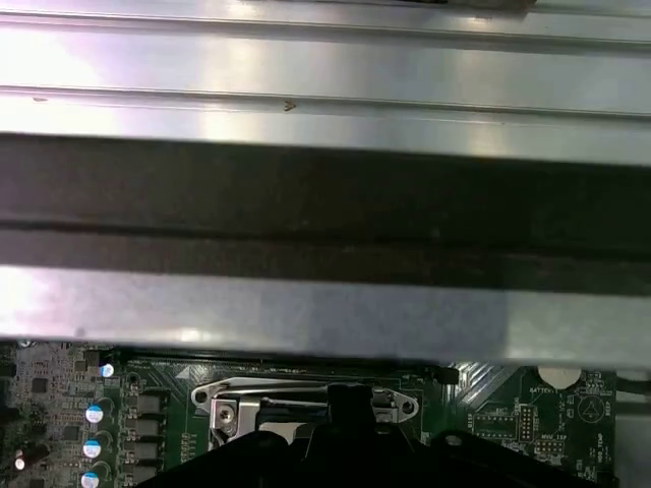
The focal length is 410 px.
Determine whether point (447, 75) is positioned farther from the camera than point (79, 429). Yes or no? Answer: yes
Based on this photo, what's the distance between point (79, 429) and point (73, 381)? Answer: 2.2 cm
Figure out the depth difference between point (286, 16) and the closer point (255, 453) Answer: 11.4 cm
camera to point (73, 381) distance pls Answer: 18.3 cm
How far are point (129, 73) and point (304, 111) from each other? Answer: 9.5 cm
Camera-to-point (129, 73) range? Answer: 21.3 cm
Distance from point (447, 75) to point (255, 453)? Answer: 20.0 cm
